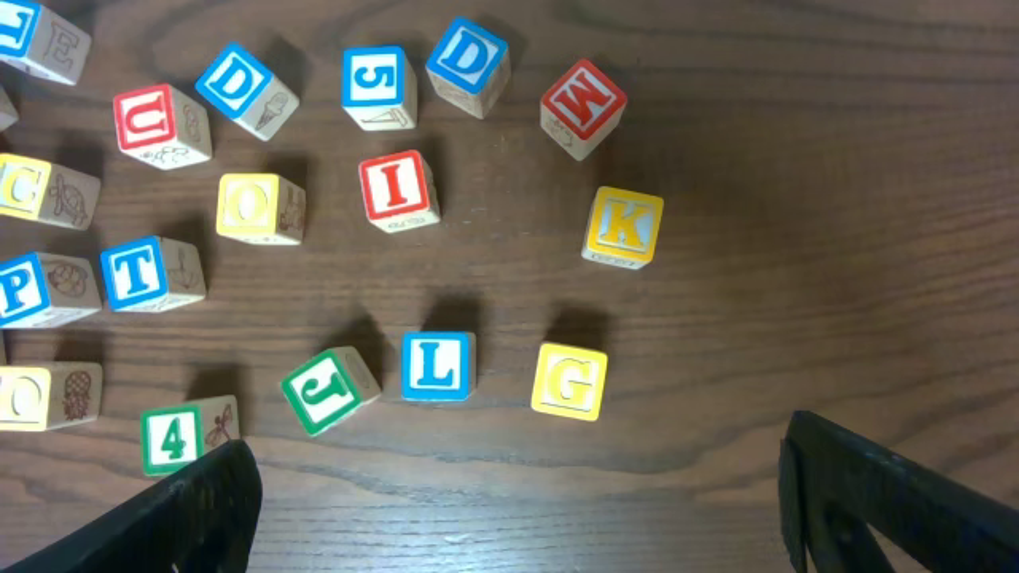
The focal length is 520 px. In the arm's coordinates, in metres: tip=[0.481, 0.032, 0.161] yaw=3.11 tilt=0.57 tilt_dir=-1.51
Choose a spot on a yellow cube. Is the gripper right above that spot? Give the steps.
Yellow cube: at (570, 366)
Where the gripper would land: (525, 400)
Offset right in the image ≈ 0.021 m
Offset up in the image ≈ 0.018 m
Image right, in the arm's axes = (cos(yaw), sin(yaw)) = (cos(3.11), sin(3.11)) = (-1.000, 0.032)
Image up, in the arm's axes = (-sin(yaw), cos(yaw)) = (-0.032, -1.000)
Move = offset right * image right + offset up * image up = 0.021 * (-1.000, 0.032) + 0.018 * (-0.032, -1.000) = (-0.022, -0.017) m
Target = tip + move = (0.481, 0.032) + (-0.022, -0.017) = (0.459, 0.015) m
Length of the move = sqrt((-0.022)^2 + (-0.017)^2) = 0.028 m
Lined up (within 0.02 m)? 0.028 >= 0.02, so no
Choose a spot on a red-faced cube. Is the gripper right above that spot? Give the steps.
Red-faced cube: at (398, 188)
Where the gripper would land: (525, 400)
Offset right in the image ≈ -0.057 m
Offset up in the image ≈ 0.099 m
Image right, in the arm's axes = (cos(yaw), sin(yaw)) = (cos(3.11), sin(3.11)) = (-1.000, 0.032)
Image up, in the arm's axes = (-sin(yaw), cos(yaw)) = (-0.032, -1.000)
Move = offset right * image right + offset up * image up = -0.057 * (-1.000, 0.032) + 0.099 * (-0.032, -1.000) = (0.054, -0.101) m
Target = tip + move = (0.481, 0.032) + (0.054, -0.101) = (0.535, -0.069) m
Length of the move = sqrt(0.054^2 + (-0.101)^2) = 0.115 m
Lined up (within 0.02 m)? 0.115 >= 0.02, so no
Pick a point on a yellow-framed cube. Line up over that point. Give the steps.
Yellow-framed cube: at (260, 212)
Where the gripper would land: (525, 400)
Offset right in the image ≈ -0.125 m
Offset up in the image ≈ 0.089 m
Image right, in the arm's axes = (cos(yaw), sin(yaw)) = (cos(3.11), sin(3.11)) = (-1.000, 0.032)
Image up, in the arm's axes = (-sin(yaw), cos(yaw)) = (-0.032, -1.000)
Move = offset right * image right + offset up * image up = -0.125 * (-1.000, 0.032) + 0.089 * (-0.032, -1.000) = (0.122, -0.093) m
Target = tip + move = (0.481, 0.032) + (0.122, -0.093) = (0.603, -0.061) m
Length of the move = sqrt(0.122^2 + (-0.093)^2) = 0.153 m
Lined up before the move (within 0.02 m)? 0.153 >= 0.02, so no
